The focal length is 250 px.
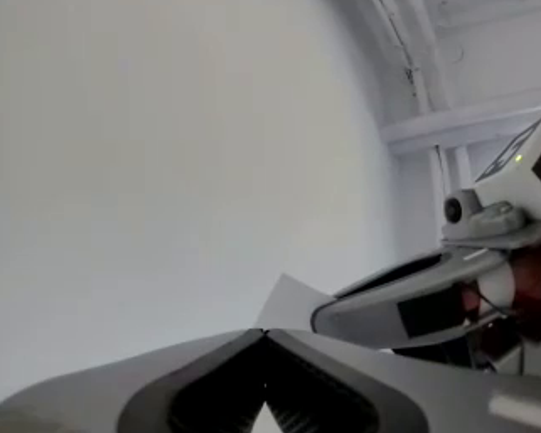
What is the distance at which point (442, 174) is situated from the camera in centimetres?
158.0

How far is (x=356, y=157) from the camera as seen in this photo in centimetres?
126.7

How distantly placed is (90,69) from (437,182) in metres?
1.907

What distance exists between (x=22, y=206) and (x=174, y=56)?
0.473 metres

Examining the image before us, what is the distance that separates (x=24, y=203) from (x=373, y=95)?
191.9 cm

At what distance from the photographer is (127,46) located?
1.438 feet

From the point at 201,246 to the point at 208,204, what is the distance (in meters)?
0.101

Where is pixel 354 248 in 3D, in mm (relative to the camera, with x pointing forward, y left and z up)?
(1185, -400, -155)

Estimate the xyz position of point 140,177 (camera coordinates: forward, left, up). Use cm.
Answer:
(47.5, 26.4, 7.7)

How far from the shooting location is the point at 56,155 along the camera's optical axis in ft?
1.158

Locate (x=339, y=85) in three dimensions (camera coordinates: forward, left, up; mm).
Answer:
(1203, -368, 680)

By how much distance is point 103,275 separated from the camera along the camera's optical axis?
41.6 centimetres

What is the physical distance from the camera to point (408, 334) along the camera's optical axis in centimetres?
13.0

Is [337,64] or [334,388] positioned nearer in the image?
[334,388]

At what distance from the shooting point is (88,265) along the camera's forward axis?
15.61 inches

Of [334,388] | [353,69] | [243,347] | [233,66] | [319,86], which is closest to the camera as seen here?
[334,388]

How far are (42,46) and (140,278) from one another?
19.67 inches

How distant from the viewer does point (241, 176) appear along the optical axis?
67.7 centimetres

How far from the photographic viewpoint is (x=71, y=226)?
376 mm

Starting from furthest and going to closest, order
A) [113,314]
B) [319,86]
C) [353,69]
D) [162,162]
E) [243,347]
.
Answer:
[353,69] → [319,86] → [162,162] → [113,314] → [243,347]

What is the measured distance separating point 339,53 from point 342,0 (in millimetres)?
682

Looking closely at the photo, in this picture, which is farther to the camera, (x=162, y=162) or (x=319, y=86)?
(x=319, y=86)

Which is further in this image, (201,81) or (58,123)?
(201,81)
